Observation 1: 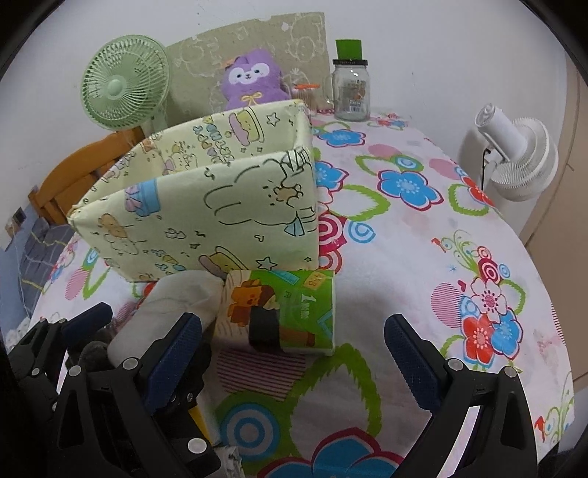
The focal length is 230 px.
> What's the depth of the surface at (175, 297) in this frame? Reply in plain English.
Depth: 12.5cm.
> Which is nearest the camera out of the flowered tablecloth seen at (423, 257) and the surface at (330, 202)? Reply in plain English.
The flowered tablecloth seen at (423, 257) is nearer.
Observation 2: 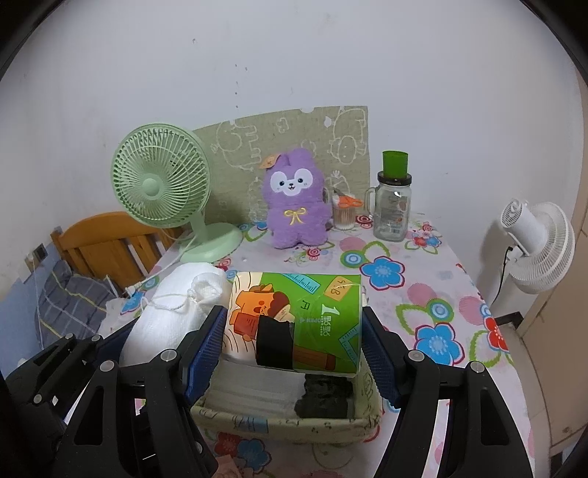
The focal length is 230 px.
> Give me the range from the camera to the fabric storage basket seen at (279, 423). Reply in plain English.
Depth: 12.7cm.
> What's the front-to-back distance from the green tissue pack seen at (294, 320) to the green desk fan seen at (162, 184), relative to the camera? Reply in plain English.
23.2cm behind.
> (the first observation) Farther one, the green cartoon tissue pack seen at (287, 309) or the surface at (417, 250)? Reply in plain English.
I'd go with the surface at (417, 250).
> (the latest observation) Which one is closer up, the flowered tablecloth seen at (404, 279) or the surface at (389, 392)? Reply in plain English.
The surface at (389, 392) is nearer.
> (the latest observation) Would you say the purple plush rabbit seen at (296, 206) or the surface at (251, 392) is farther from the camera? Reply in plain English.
The purple plush rabbit seen at (296, 206), by depth.
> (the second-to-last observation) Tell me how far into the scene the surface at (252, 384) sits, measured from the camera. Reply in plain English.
12.1cm.
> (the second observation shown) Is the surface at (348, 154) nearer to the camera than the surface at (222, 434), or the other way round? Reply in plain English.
The surface at (222, 434) is nearer the lens.
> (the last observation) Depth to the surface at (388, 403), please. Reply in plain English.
That's 20.0cm.
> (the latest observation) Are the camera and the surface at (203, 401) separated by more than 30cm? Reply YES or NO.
NO
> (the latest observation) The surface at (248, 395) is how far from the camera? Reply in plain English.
Approximately 22.8cm.
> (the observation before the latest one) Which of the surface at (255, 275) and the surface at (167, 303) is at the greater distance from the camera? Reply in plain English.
The surface at (255, 275) is further away.
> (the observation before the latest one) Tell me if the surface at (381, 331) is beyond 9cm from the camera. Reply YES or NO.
YES
